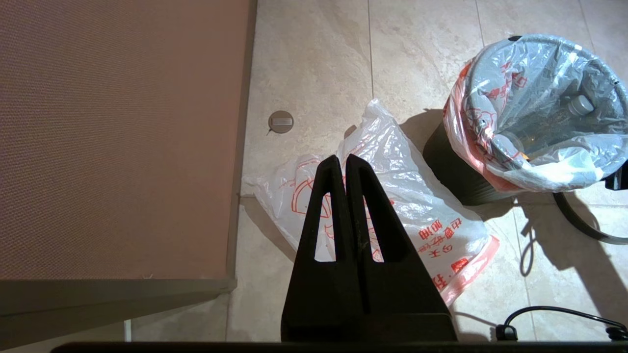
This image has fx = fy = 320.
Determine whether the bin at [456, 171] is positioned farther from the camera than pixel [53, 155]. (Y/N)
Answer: Y.
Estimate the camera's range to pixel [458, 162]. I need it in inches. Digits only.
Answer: 21.5
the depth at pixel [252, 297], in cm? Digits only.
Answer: 63.4
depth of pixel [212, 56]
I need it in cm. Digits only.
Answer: 50.1
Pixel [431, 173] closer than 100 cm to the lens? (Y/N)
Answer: Y.
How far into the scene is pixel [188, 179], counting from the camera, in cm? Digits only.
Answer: 41.2
